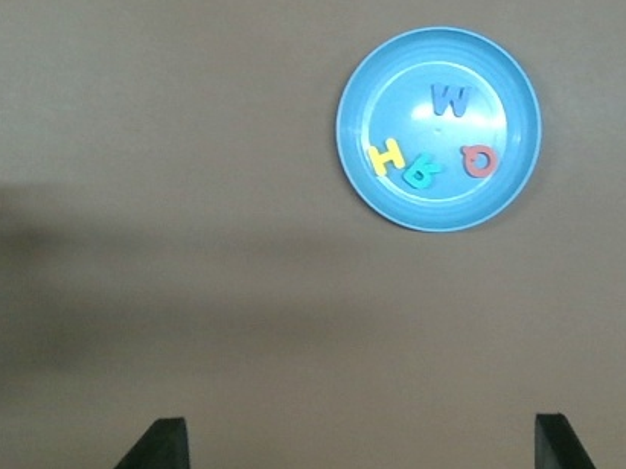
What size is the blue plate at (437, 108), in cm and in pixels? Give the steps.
Real span ~ 19.7 cm
Opposite edges: (438, 28), (438, 230)
Apparent span = 230 - 28 = 202 px
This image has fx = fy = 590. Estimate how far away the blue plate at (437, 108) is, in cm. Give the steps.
Distance from the camera = focal length * real span / apparent span = 590 * 19.7 / 202 = 57.5 cm
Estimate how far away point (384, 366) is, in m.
0.617
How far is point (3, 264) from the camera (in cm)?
61.1
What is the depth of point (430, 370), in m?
0.617
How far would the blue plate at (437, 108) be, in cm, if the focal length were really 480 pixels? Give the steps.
Distance from the camera = focal length * real span / apparent span = 480 * 19.7 / 202 = 46.8 cm
